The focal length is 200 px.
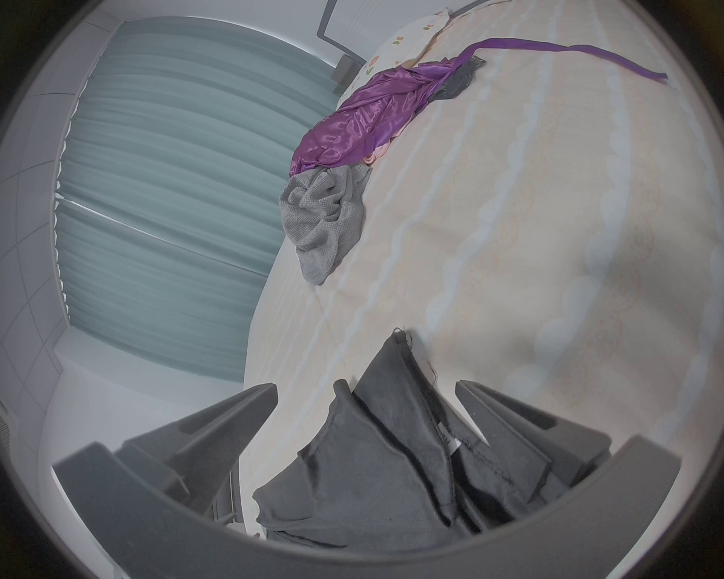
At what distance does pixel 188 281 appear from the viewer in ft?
4.34

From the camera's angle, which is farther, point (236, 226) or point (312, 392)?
point (236, 226)

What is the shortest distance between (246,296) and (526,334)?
1.86 m

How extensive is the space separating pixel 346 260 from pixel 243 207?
1.40m

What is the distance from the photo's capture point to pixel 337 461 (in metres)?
0.15

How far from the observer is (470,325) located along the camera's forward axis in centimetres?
11.2

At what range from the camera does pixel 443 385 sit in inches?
4.52

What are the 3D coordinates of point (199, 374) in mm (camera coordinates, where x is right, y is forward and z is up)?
(-1921, 1779, -995)

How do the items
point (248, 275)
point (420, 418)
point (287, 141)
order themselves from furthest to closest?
point (248, 275) > point (287, 141) > point (420, 418)

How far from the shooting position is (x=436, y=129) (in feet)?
0.65

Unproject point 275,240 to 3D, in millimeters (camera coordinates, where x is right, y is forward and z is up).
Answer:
(-686, 1443, 395)

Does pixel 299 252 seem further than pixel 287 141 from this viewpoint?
No

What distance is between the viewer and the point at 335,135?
30.4 cm

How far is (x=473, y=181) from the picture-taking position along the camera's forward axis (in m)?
0.14

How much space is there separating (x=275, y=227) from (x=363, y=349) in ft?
4.87

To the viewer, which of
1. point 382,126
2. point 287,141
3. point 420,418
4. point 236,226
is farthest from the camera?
point 236,226

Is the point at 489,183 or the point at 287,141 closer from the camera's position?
the point at 489,183

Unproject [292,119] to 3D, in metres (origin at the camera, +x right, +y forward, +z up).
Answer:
(-0.482, 1.039, 1.181)

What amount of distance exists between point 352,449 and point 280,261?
3.075 ft

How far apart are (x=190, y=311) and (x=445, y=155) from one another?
211.7cm

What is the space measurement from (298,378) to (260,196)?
140.6 centimetres

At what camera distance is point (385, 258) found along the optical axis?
8.09 inches

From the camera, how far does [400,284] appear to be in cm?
17.6
